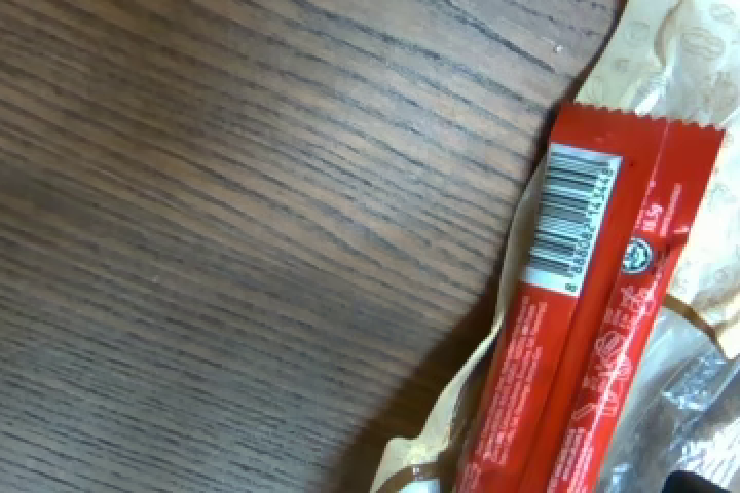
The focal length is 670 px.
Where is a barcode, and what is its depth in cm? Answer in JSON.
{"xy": [582, 169], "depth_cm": 14.9}
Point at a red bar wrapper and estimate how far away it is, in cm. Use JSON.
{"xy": [627, 167], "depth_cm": 14.5}
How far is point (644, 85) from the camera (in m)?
0.147
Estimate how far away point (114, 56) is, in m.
0.150
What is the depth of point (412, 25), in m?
0.152
